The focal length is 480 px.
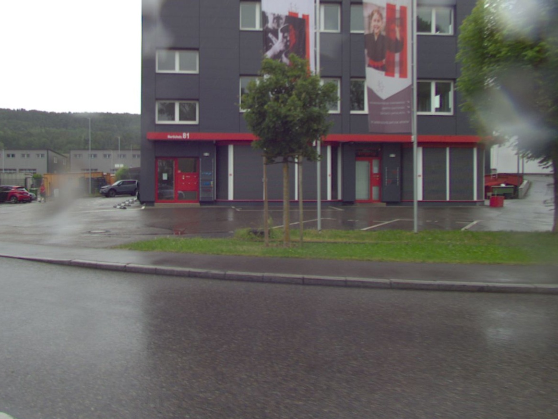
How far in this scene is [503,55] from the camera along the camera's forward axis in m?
11.9

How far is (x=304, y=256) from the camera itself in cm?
854

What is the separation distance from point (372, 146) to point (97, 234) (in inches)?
640

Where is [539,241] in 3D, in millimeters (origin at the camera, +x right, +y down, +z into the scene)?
(5616, 659, 11700)

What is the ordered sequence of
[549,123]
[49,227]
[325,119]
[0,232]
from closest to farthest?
[325,119], [549,123], [0,232], [49,227]

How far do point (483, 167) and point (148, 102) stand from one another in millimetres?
17889

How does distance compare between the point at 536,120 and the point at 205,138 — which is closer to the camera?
the point at 536,120

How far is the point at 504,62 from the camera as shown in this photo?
12043mm

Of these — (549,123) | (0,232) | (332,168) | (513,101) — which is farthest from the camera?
(332,168)

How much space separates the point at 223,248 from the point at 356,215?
37.7 ft

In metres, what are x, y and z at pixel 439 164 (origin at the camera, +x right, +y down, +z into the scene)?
(7.93, -2.26, 25.78)

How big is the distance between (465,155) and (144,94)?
1648cm

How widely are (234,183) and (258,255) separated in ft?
49.2

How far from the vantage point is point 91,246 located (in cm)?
1052

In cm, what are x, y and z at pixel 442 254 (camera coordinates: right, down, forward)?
(293, 78, 948)

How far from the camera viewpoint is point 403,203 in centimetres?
2614

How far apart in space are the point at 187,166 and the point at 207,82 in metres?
4.69

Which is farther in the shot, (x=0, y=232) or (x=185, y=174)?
(x=185, y=174)

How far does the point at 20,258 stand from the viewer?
341 inches

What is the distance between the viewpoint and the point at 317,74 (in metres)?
9.95

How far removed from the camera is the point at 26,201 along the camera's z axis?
122 feet

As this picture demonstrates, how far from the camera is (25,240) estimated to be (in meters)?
11.7

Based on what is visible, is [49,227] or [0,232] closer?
[0,232]
